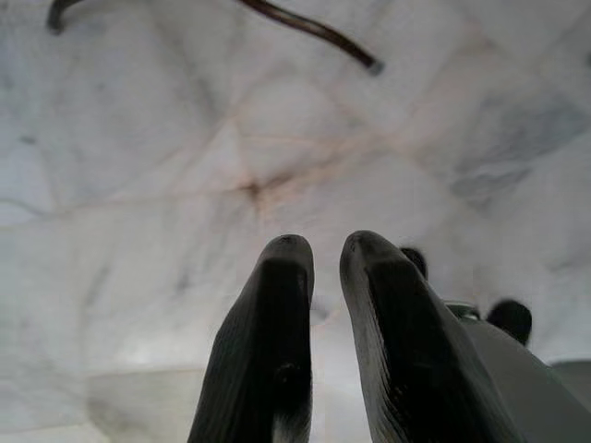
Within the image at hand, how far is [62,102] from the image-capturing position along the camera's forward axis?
0.827 meters

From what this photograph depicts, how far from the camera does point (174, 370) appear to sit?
69.1 cm

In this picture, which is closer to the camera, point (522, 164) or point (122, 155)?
point (522, 164)

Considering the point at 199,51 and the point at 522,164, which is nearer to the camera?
the point at 522,164

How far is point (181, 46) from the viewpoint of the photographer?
799 millimetres

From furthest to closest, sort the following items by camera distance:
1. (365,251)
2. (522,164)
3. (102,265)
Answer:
1. (102,265)
2. (522,164)
3. (365,251)

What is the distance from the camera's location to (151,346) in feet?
2.294

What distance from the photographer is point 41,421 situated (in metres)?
0.739

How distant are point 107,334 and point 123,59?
590mm

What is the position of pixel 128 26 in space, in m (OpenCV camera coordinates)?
(-0.379, -0.433, 0.827)

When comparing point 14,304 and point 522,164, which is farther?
point 14,304

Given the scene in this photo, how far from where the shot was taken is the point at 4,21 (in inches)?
33.27

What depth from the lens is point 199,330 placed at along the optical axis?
2.255 feet

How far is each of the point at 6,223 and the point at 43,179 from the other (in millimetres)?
125

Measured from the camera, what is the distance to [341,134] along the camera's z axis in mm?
676

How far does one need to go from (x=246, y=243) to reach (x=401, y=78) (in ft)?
1.355

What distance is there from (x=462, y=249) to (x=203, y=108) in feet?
1.833

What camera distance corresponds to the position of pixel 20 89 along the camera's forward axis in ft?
2.740

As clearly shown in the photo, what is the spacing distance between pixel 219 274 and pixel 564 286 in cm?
60.2

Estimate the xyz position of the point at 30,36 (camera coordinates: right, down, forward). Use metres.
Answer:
(-0.609, -0.416, 0.840)

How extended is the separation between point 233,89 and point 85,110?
0.356m

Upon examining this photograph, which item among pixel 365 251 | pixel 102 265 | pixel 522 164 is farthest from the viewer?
pixel 102 265

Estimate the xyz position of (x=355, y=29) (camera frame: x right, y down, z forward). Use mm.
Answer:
(106, -353, 687)
